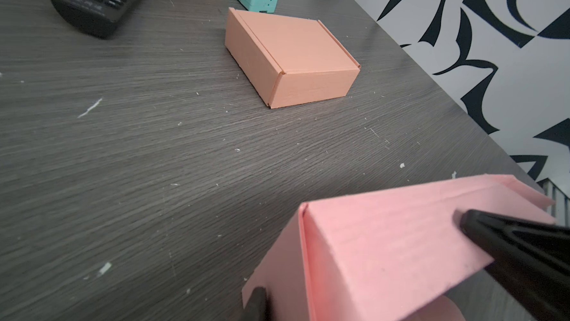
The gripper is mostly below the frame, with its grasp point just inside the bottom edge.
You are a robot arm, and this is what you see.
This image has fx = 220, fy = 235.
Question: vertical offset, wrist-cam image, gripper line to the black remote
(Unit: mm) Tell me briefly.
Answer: 122 millimetres up in the wrist view.

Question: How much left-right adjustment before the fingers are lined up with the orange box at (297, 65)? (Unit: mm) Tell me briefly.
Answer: Should be 16 millimetres right.

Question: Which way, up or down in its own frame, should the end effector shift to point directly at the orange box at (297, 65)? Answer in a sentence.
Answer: Shift up.

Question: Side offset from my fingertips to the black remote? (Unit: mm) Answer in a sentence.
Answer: It comes to 159 millimetres left.

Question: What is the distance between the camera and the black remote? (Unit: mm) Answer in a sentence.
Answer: The depth is 181 millimetres.

